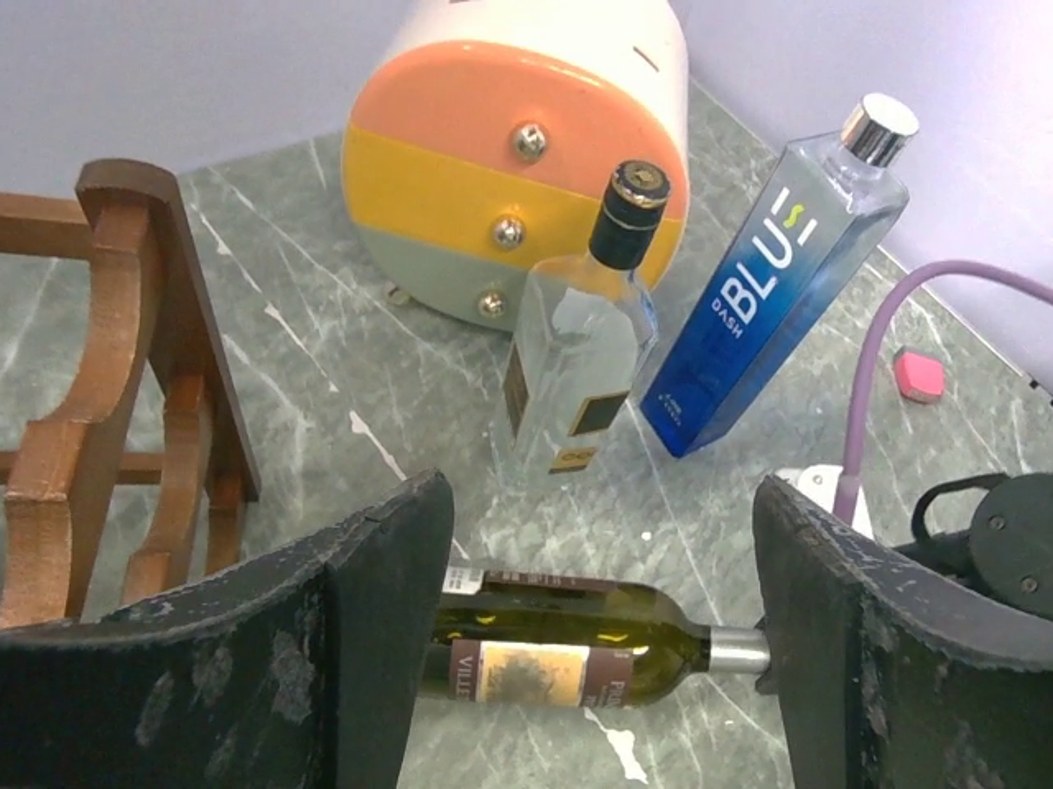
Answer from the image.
**Question:** Would recording the width of the blue bottle at pixel <833, 201> in place of the width of the black cap at pixel <639, 184> overestimate or underestimate the true width of the black cap at pixel <639, 184>?
(a) underestimate
(b) overestimate
**Answer:** b

**Question:** Suppose the robot's fingers can barely span the black cap at pixel <639, 184>. Would they span the blue bottle at pixel <833, 201>?
(a) no
(b) yes
**Answer:** a

**Question:** To reach the blue bottle at pixel <833, 201> starting at the wine bottle at pixel <547, 640>, which would be the wrong way to move in the image, left or right?
(a) right
(b) left
**Answer:** b

**Question:** In a photo editor, should I drag the blue bottle at pixel <833, 201> right or left to bring it horizontally closer to the black cap at pixel <639, 184>?
(a) right
(b) left
**Answer:** b

